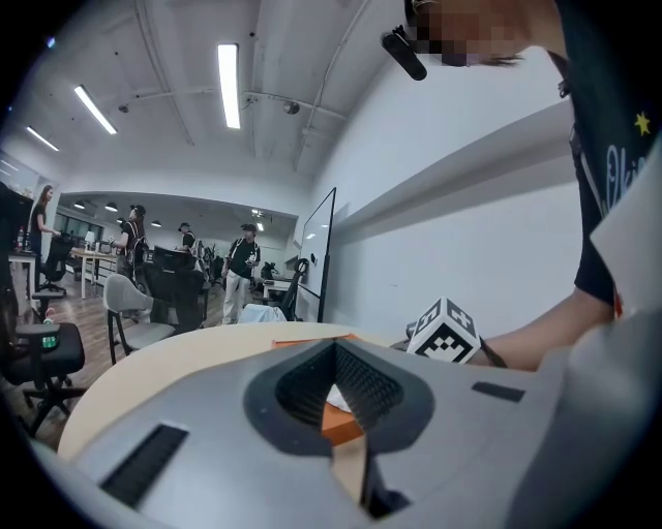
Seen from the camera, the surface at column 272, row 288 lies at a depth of 7.2 feet.
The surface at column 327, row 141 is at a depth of 7.0 feet.
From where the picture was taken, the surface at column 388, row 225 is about 3.3 feet away.
